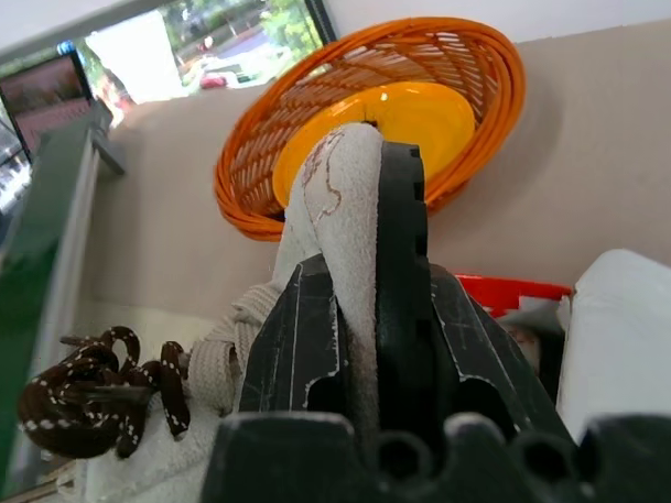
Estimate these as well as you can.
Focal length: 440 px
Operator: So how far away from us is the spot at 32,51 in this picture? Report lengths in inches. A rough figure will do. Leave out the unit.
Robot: 31
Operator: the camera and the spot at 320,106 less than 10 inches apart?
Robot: No
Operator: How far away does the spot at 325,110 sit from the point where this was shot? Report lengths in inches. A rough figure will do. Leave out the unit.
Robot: 17
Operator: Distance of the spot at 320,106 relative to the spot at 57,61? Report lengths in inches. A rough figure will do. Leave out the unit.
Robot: 24
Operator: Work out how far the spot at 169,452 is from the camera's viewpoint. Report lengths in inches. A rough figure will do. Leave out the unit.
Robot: 4
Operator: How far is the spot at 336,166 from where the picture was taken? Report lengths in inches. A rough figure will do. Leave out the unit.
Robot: 3
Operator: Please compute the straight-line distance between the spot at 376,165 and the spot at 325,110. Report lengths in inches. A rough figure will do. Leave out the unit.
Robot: 15
